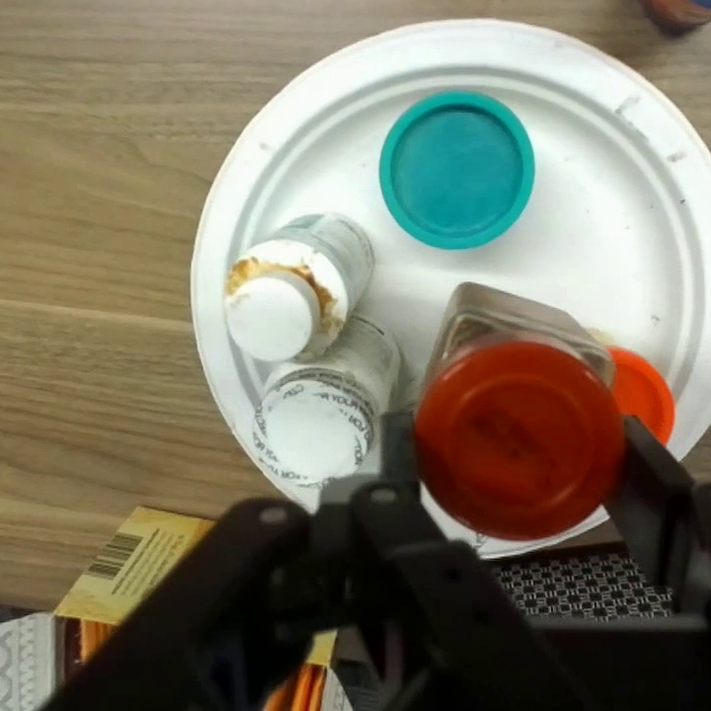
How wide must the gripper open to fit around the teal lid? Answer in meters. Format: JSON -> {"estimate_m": 0.050}
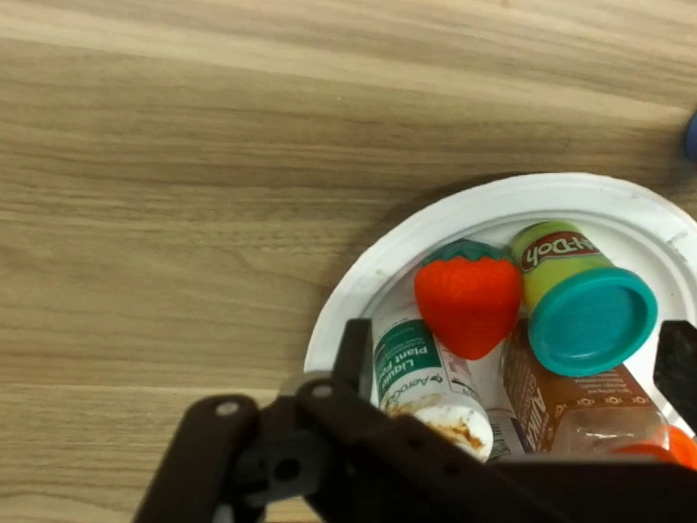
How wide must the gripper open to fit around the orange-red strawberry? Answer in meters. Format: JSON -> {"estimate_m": 0.043}
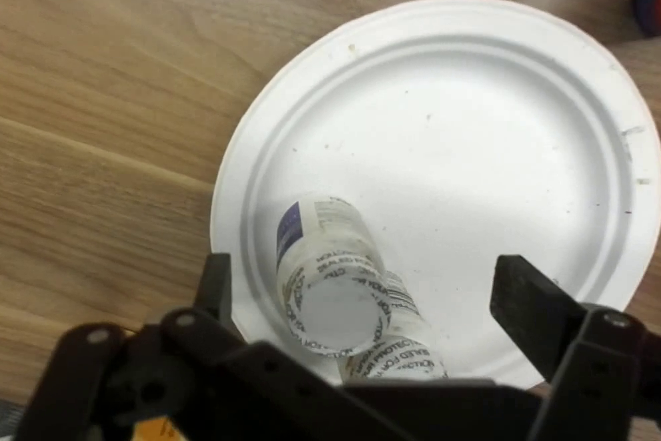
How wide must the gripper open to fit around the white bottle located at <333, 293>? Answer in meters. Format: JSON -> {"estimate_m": 0.042}
